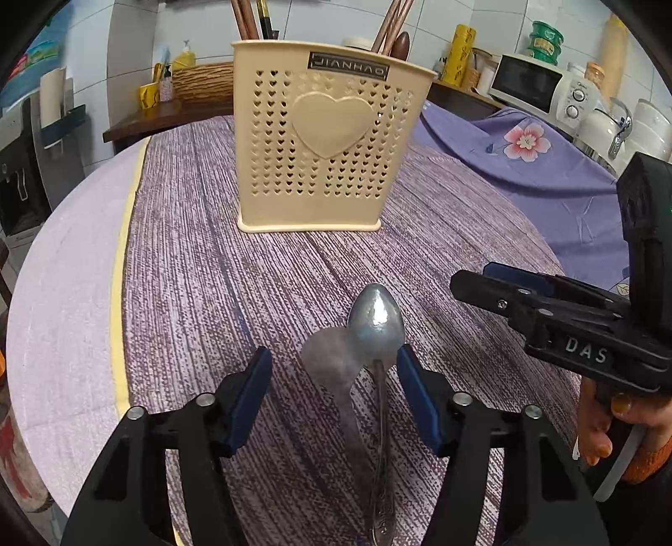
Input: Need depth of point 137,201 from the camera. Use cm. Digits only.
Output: 21.7
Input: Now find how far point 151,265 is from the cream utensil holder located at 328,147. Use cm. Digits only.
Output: 16.3
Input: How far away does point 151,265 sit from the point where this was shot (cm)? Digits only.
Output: 16.7
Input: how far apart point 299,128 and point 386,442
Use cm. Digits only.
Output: 19.8
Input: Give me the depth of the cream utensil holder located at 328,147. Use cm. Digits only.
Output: 16.6
